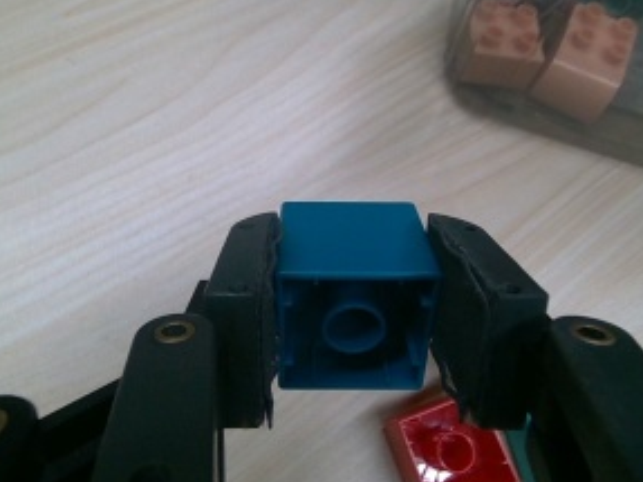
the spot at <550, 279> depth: 20.9 cm
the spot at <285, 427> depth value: 17.8 cm
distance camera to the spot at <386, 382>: 10.6 cm
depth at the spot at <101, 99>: 21.2 cm
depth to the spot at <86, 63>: 21.7 cm
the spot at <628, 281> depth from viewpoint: 21.3 cm
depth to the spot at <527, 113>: 23.5 cm
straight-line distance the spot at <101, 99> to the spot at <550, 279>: 21.0 cm
